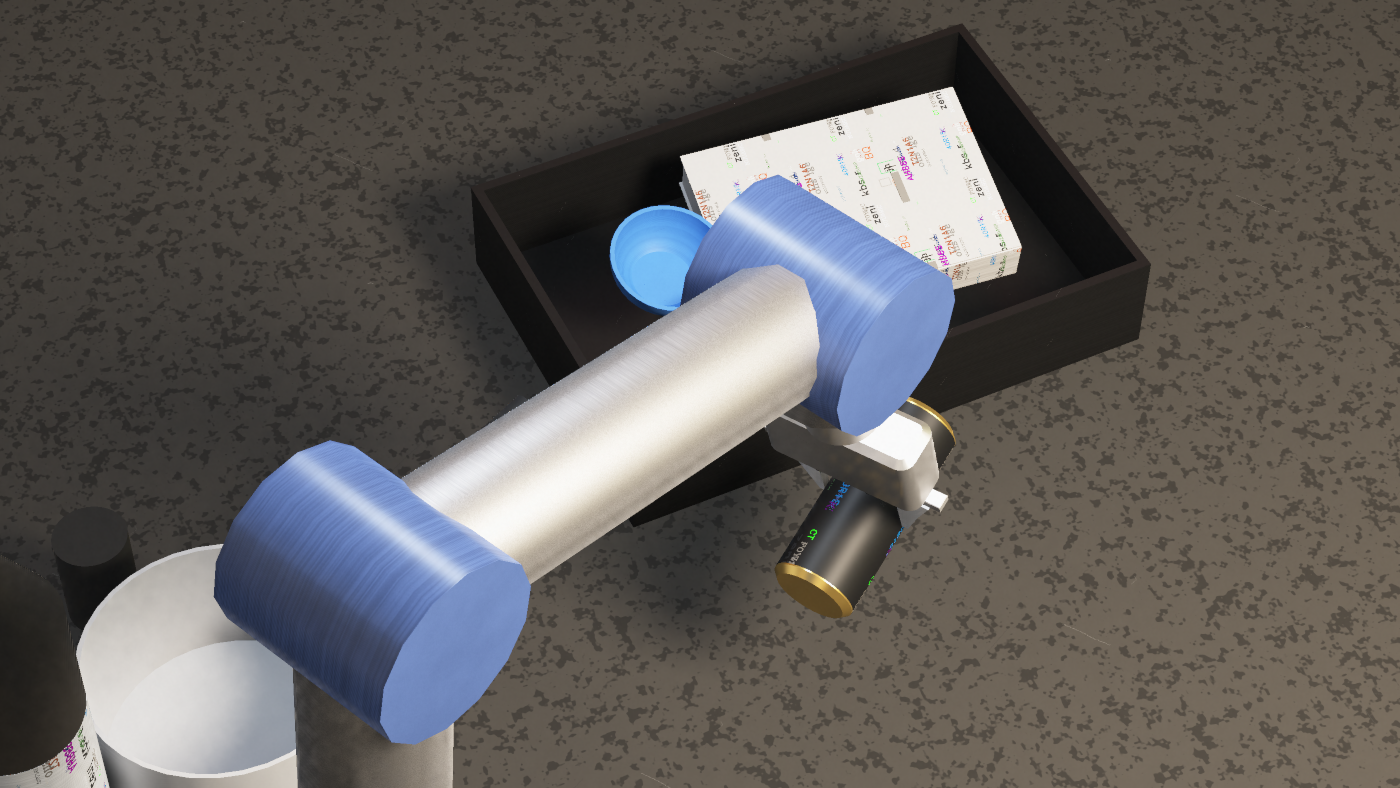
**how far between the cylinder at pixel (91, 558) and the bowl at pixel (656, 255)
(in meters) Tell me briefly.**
~0.44 metres

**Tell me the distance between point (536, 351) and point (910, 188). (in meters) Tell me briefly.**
Straight line: 0.28 metres.

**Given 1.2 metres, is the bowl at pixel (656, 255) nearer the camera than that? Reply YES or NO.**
NO

